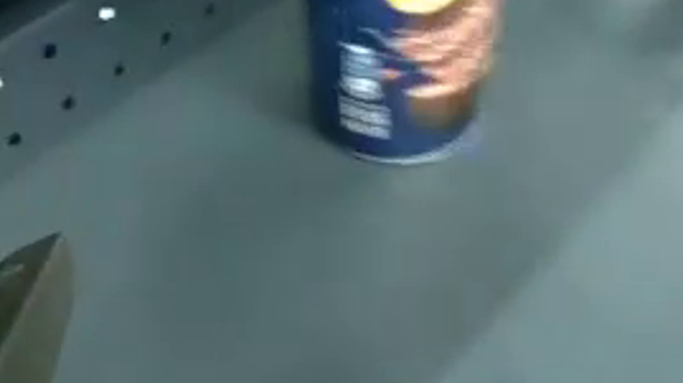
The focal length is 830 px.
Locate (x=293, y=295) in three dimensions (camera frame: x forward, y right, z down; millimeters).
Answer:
(278, -16, 36)

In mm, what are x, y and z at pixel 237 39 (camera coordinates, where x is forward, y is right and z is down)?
(373, -45, -64)

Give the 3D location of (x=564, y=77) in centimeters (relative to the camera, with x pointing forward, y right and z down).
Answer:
(35.2, 9.1, -4.5)

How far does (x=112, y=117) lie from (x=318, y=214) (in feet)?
0.322

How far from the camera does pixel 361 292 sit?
278 millimetres

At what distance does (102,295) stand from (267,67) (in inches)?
4.99

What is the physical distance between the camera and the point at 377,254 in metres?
0.289

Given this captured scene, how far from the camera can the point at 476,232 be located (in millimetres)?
295

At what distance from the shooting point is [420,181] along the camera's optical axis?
0.313 meters

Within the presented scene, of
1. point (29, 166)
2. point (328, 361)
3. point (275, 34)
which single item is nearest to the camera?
point (328, 361)

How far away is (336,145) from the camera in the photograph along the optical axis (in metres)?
0.326

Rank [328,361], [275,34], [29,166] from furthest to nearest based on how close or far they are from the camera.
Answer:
[275,34], [29,166], [328,361]

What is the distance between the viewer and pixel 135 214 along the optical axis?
305 mm

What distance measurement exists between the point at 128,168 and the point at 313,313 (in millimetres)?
99

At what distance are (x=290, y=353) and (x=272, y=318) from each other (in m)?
0.015

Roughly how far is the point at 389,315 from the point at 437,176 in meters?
0.066

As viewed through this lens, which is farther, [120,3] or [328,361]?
[120,3]

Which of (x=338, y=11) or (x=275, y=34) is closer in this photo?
(x=338, y=11)

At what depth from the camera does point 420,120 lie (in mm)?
294

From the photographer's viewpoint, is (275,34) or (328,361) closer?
(328,361)

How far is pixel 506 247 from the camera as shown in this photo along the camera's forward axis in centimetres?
28.9

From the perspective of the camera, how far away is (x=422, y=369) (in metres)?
0.256

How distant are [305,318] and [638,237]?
11.9 centimetres
